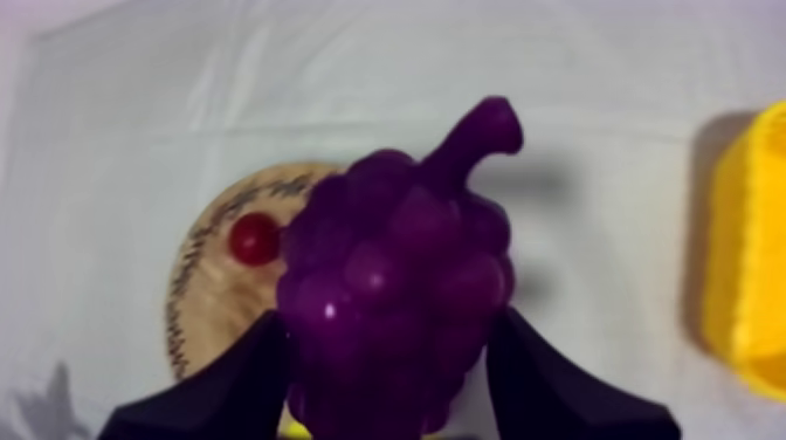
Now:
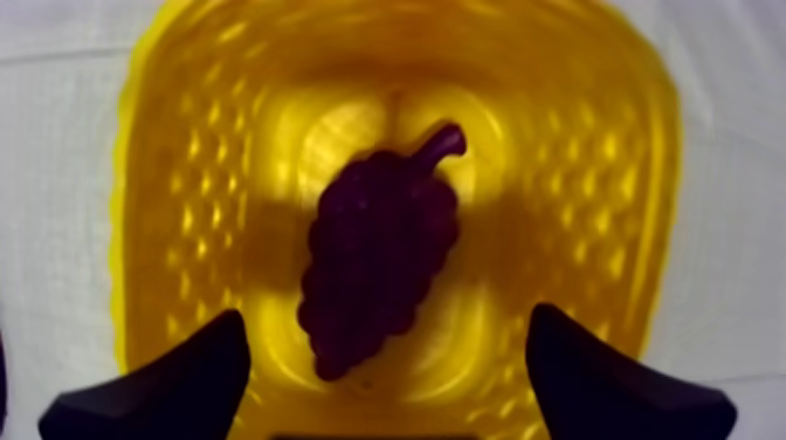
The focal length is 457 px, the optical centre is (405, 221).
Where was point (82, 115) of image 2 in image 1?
[580, 172]
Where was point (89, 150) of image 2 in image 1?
[589, 197]
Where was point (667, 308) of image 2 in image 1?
out of view
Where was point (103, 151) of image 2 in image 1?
[602, 198]
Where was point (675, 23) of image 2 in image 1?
out of view
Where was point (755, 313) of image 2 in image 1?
out of view
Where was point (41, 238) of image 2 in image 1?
[537, 261]
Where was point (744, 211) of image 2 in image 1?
out of view
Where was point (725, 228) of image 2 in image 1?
out of view
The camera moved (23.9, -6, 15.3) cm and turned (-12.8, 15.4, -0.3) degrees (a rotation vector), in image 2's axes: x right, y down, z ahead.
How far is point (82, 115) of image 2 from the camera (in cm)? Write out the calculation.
Match in image 1: (580, 172)
Lens distortion: too large to triangulate
Depth ≈ 21.4 cm
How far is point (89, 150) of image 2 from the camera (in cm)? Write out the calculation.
Match in image 1: (589, 197)
Lens distortion: too large to triangulate
Depth ≈ 21.6 cm
